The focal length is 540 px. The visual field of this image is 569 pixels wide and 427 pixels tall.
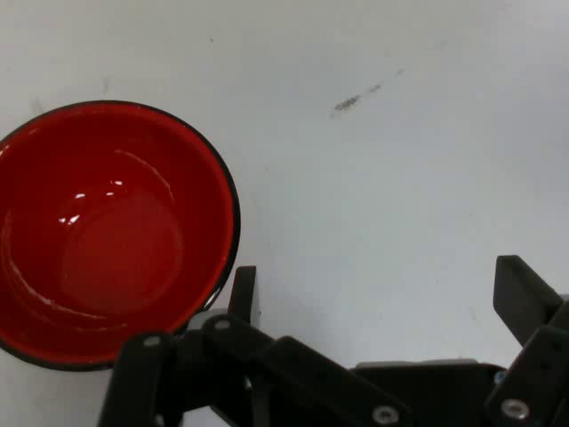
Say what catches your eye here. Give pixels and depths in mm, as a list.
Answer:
- bowl (107, 232): 339 mm

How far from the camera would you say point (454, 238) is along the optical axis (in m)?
0.382

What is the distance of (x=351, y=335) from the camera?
1.164 ft

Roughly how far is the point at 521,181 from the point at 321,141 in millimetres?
150

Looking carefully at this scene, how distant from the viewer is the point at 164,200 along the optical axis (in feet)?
1.113

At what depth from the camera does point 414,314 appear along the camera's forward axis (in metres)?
0.362

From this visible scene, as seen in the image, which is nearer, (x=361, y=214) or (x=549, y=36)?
(x=361, y=214)

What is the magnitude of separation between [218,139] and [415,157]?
148 mm

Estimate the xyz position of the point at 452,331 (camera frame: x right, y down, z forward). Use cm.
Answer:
(11.1, 7.9, 35.9)

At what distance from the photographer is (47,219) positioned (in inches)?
12.83

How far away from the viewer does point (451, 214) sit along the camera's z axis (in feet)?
1.273

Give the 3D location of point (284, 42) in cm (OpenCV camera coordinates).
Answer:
(-0.1, -13.8, 43.6)

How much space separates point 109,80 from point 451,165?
26.6 cm

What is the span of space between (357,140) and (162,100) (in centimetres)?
15.2

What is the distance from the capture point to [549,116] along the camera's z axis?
421 millimetres

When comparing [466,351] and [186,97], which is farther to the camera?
[186,97]

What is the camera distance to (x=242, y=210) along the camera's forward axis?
1.258ft
